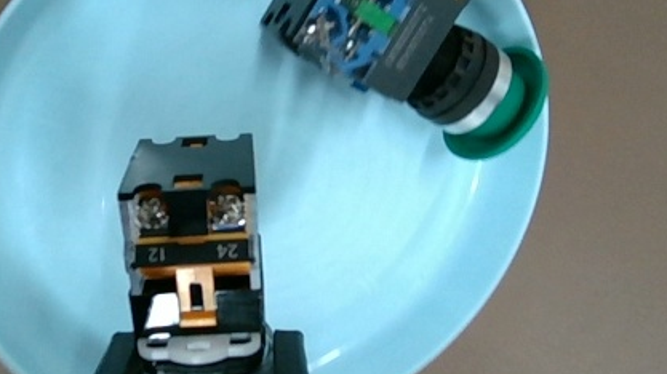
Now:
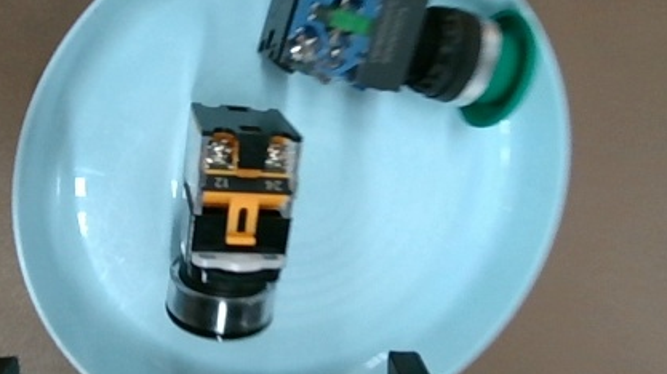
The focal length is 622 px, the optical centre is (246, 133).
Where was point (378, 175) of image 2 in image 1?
[346, 182]
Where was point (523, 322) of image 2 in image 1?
[442, 357]
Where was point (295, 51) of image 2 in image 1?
[310, 32]
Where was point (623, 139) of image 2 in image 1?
[580, 201]
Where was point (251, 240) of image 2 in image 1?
moved
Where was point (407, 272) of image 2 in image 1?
[346, 286]
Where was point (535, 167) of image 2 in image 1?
[500, 209]
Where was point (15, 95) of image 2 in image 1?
out of view
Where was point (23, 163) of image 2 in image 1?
out of view
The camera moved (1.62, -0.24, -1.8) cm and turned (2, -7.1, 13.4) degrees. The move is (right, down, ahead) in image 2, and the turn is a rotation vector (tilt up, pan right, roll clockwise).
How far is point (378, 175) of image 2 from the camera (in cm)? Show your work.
In image 1: (346, 182)
Lens distortion: small
With the camera's turn undone = (346, 182) rotated by (-2, 7.1, -13.4) degrees = (438, 171)
Disparity in x = 438 − 378 = 60 px
Pixels from centre = 438 − 246 = 192 px
Depth = (focal length × move right − pixels from centre × move ahead) ÷ disparity = (622 × 1.62 − 192 × (-1.8)) ÷ 60 = (1007.64 − (-345.6)) ÷ 60 = 1353.24 ÷ 60 = 22.6 cm
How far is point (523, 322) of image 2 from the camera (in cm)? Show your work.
In image 1: (442, 357)
Lens distortion: small
With the camera's turn undone = (442, 357) rotated by (-2, 7.1, -13.4) degrees = (587, 330)
Disparity in x = 587 − 523 = 64 px
Pixels from centre = 587 − 246 = 341 px
Depth = (focal length × move right − pixels from centre × move ahead) ÷ disparity = (622 × 1.62 − 341 × (-1.8)) ÷ 64 = (1007.64 − (-613.8)) ÷ 64 = 1621.44 ÷ 64 = 25.3 cm
